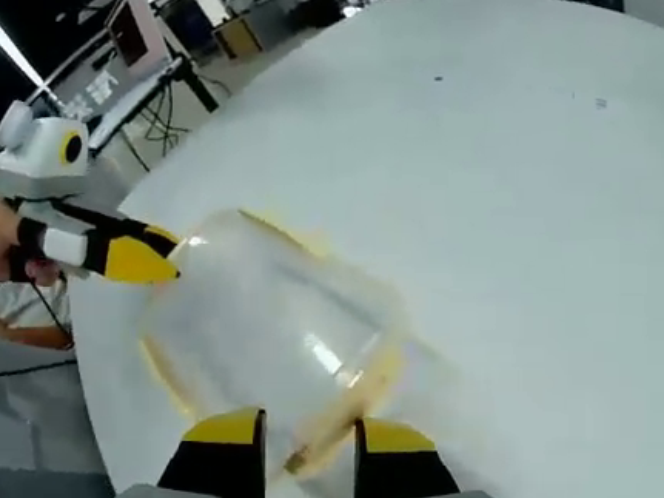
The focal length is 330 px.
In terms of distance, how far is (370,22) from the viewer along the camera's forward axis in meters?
0.676

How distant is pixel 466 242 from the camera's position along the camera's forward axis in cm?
21.8

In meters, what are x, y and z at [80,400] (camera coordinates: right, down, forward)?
(-0.317, 0.189, 0.292)

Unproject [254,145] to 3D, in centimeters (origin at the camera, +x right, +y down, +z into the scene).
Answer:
(-10.7, -14.9, 44.3)

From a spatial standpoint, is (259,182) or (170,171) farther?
(170,171)

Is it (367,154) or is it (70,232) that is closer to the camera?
(70,232)

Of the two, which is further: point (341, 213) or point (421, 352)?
point (341, 213)

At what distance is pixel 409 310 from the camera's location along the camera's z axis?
0.205m

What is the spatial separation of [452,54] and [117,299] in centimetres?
59.0

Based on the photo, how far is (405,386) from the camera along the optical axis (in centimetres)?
17.6

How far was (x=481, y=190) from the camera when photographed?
24.0 cm

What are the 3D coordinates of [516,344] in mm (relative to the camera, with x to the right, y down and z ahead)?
(109, 53, 163)

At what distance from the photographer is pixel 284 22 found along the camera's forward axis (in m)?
4.045

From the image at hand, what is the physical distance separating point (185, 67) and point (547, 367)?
0.787 metres

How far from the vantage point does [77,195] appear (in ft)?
0.723

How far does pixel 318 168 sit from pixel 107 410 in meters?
0.348

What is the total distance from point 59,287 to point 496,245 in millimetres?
1001

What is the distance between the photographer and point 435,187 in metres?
0.261

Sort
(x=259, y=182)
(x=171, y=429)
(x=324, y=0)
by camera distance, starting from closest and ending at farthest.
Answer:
(x=171, y=429) < (x=259, y=182) < (x=324, y=0)

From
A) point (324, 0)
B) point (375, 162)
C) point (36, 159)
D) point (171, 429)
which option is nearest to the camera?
point (36, 159)

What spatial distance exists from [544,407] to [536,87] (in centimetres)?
34.0

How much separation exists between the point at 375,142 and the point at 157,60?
0.591 metres

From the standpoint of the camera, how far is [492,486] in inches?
4.78
